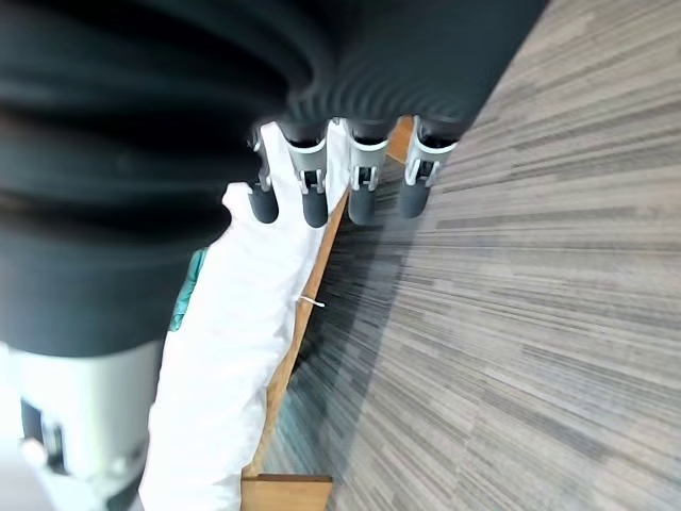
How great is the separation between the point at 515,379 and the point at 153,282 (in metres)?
0.707

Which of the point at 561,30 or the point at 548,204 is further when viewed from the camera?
the point at 561,30

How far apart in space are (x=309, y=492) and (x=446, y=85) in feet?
3.669

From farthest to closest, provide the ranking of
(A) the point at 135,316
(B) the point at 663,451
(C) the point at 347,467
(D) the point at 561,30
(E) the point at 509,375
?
(C) the point at 347,467
(D) the point at 561,30
(E) the point at 509,375
(B) the point at 663,451
(A) the point at 135,316

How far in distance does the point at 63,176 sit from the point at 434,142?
103 millimetres

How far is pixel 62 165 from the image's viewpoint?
0.173ft

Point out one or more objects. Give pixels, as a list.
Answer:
- bed (230, 341)

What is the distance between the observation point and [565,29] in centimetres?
75.8

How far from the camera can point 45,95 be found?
46mm

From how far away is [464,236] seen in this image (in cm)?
83.7

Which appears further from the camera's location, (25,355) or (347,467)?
(347,467)

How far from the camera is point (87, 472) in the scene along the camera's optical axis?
4.18 inches

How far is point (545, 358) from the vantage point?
0.597 meters

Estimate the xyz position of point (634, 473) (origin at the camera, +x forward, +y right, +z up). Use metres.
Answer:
(0.450, 0.422, -0.274)

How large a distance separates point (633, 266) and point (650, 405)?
20.6cm

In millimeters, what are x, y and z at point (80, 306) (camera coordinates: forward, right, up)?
(74, -54, -8)

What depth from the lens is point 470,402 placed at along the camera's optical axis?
0.692 m

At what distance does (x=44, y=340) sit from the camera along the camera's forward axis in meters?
0.078
